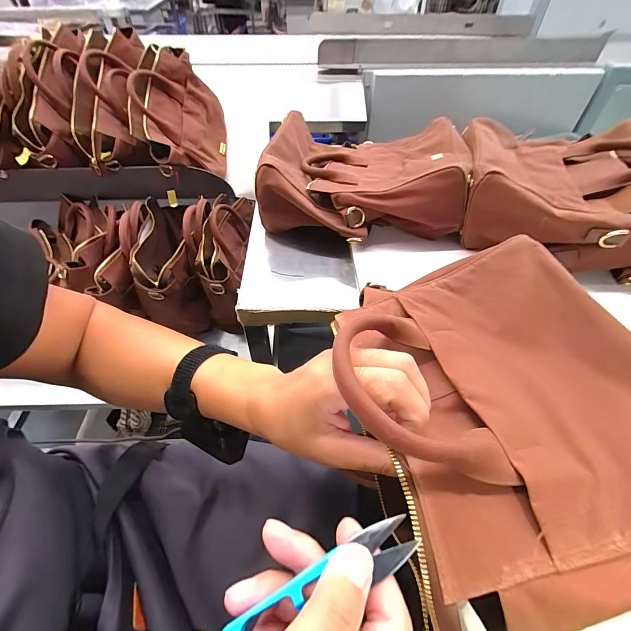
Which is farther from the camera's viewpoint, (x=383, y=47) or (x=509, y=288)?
(x=383, y=47)

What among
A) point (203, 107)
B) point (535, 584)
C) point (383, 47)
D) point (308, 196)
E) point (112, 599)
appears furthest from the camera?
point (383, 47)

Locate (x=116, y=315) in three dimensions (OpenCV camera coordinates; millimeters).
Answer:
(-202, 0, 327)

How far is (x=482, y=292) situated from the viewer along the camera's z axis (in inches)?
11.99

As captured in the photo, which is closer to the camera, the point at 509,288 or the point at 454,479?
the point at 454,479

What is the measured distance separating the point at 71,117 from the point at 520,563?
0.913 meters

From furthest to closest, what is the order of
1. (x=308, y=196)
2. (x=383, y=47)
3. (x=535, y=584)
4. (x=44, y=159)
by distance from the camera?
(x=383, y=47), (x=44, y=159), (x=308, y=196), (x=535, y=584)

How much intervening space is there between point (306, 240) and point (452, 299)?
0.884ft

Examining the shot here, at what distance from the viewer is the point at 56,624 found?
23.3cm

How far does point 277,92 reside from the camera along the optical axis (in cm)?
98.9

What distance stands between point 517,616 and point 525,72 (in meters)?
1.253

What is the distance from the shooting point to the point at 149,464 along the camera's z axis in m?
0.373

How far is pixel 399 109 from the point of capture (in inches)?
40.29

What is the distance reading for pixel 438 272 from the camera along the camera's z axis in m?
0.329

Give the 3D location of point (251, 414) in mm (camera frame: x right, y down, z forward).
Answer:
(-50, 77, 249)

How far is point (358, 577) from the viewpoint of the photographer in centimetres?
15.0

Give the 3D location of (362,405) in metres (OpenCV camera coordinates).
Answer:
(0.026, 0.049, 0.176)

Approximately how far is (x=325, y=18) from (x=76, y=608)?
166.4 cm

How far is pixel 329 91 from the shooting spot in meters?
0.942

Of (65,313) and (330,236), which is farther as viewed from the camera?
(330,236)

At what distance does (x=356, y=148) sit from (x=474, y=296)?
45.8cm

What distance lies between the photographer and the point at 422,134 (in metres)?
0.562

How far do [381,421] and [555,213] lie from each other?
38.0 centimetres
